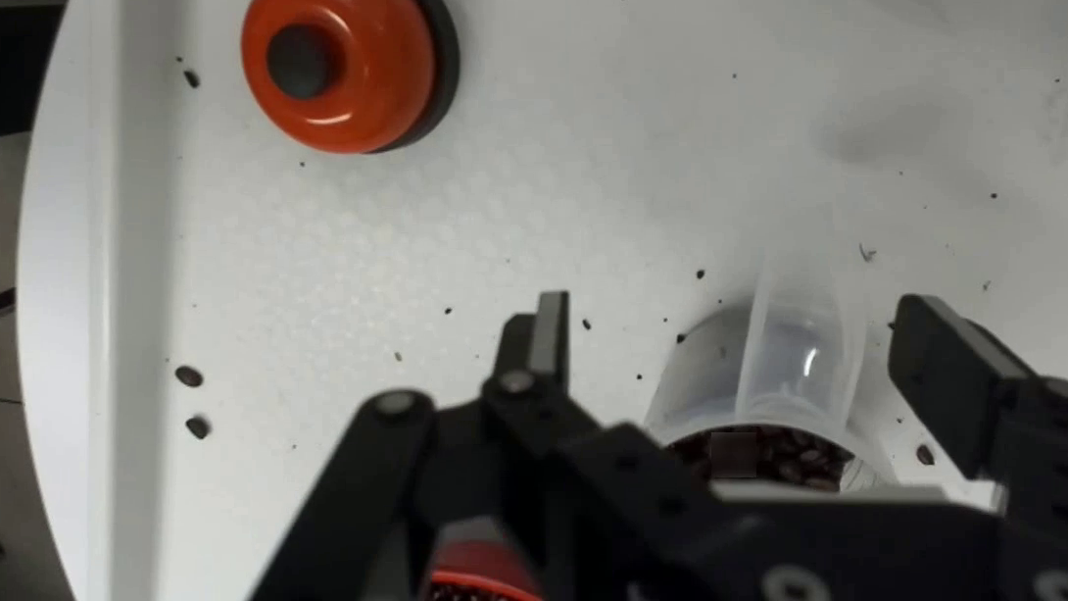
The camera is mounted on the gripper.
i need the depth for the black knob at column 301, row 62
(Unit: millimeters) roughly 223 millimeters
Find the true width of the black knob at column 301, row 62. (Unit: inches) roughly 0.9 inches
